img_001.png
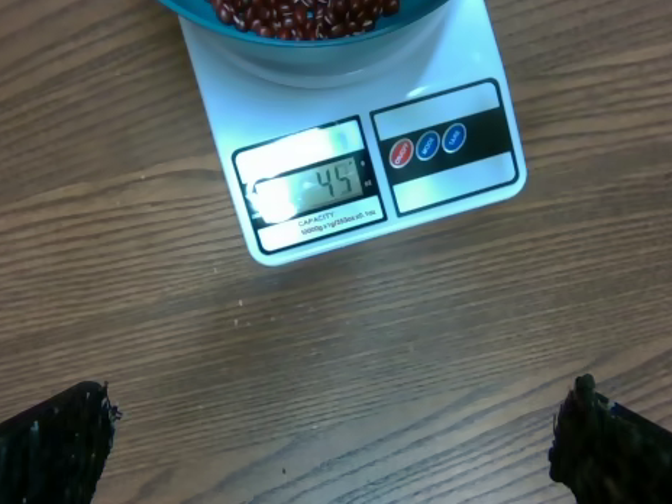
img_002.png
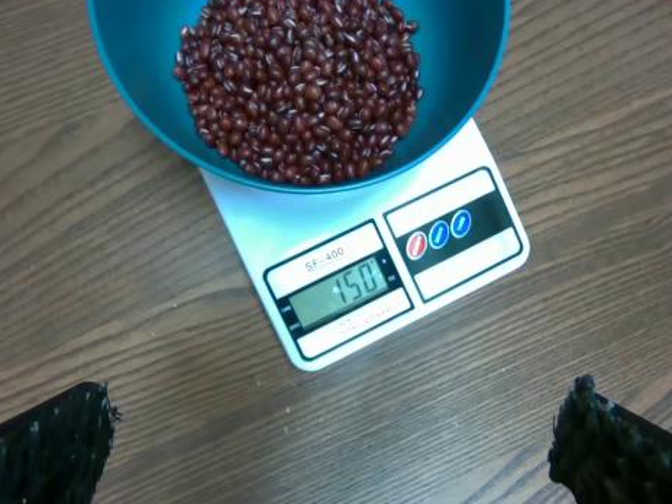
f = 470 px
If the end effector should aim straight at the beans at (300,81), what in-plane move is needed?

1.9 centimeters to the left, then 4.4 centimeters up

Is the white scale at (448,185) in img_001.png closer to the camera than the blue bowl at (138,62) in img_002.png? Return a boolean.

false

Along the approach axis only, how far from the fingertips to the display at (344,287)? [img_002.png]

15.3 centimeters

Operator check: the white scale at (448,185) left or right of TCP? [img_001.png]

right

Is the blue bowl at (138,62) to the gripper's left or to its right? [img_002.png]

left

